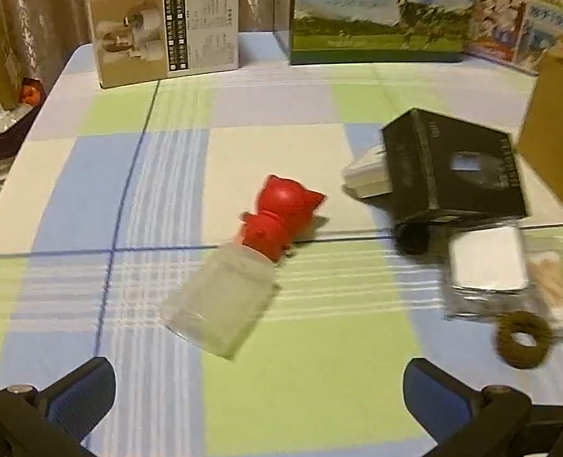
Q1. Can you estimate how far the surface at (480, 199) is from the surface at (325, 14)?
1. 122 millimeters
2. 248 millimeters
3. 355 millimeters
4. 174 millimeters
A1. 3.

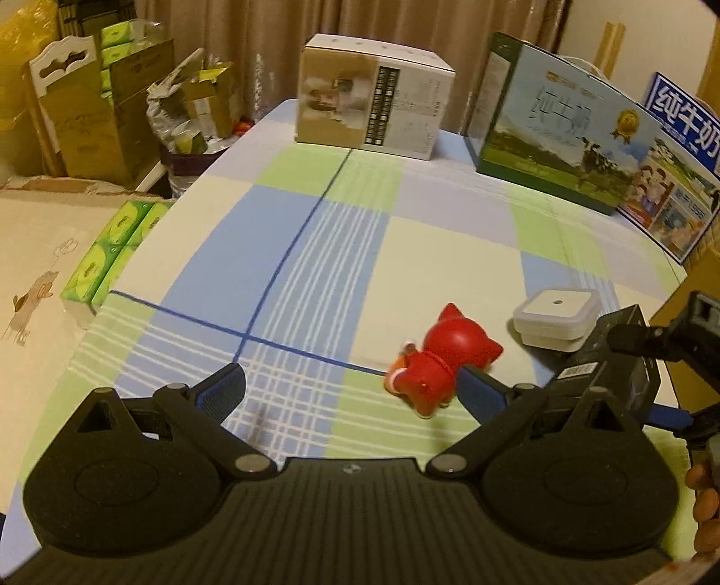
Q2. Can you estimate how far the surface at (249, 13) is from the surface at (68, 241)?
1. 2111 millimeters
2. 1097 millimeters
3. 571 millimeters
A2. 2.

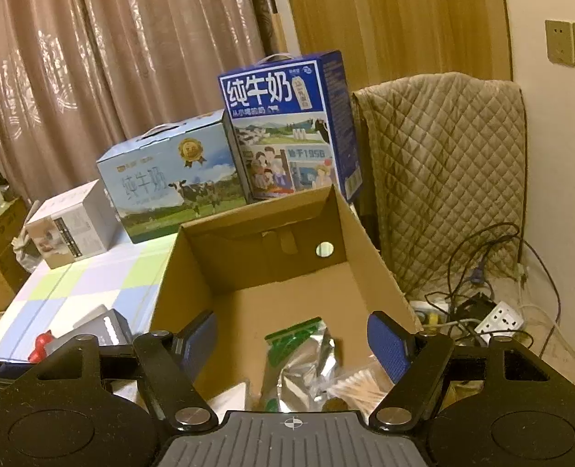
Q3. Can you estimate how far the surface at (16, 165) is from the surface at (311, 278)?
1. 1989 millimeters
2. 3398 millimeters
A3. 1.

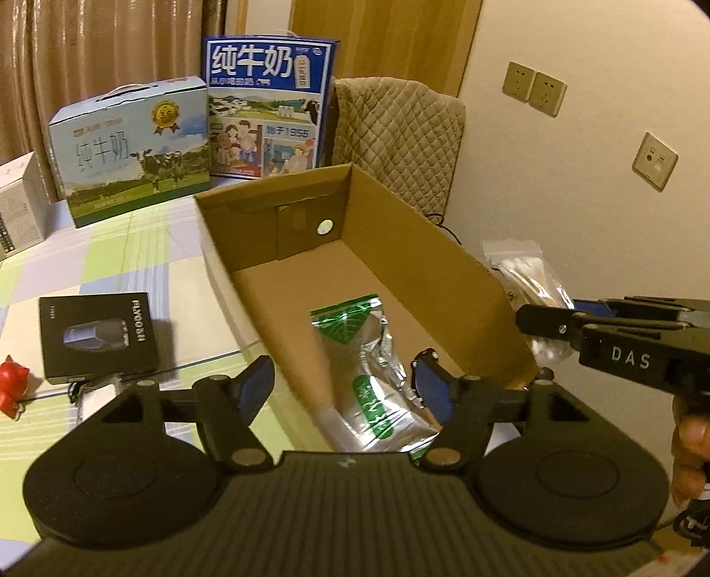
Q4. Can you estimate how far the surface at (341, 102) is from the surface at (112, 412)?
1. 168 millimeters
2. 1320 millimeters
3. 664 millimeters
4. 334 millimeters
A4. 3.

